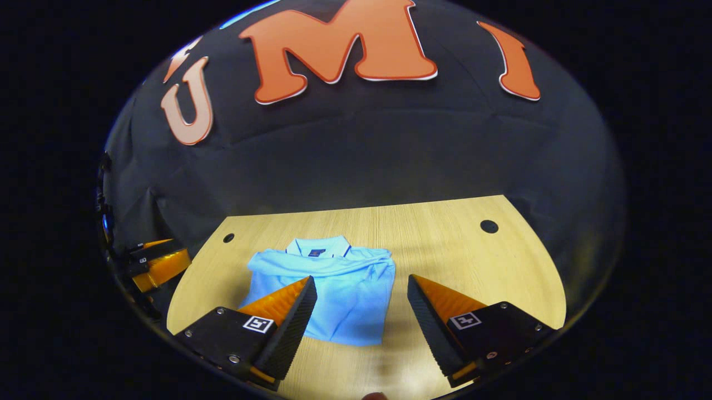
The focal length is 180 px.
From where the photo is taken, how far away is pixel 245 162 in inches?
15.80

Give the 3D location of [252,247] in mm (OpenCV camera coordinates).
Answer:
(-315, 147, 457)

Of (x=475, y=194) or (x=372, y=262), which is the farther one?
(x=475, y=194)

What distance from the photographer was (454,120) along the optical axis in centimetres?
28.3

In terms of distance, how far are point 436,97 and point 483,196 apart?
373 millimetres

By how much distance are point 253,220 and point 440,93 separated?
0.707m

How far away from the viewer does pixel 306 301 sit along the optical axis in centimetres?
10.9

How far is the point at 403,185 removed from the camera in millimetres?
447

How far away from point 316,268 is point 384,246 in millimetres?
162

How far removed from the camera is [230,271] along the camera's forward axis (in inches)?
14.77

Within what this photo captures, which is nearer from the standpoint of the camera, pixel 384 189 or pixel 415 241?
pixel 415 241

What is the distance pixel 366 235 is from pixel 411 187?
0.598 ft

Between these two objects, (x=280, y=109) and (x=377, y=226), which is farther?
(x=377, y=226)

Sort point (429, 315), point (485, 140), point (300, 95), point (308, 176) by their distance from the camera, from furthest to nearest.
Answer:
point (308, 176)
point (485, 140)
point (300, 95)
point (429, 315)

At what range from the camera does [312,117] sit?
308mm

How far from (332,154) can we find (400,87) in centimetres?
21.8

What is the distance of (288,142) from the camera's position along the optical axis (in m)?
0.356

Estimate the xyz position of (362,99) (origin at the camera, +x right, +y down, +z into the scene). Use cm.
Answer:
(1.1, -21.8, 27.4)

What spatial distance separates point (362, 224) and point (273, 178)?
28.2cm

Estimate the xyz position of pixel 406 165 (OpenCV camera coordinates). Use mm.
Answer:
(114, -101, 395)

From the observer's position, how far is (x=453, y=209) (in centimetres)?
44.7

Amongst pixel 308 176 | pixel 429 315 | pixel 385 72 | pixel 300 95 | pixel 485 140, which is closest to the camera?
pixel 429 315

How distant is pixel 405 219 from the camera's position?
456mm
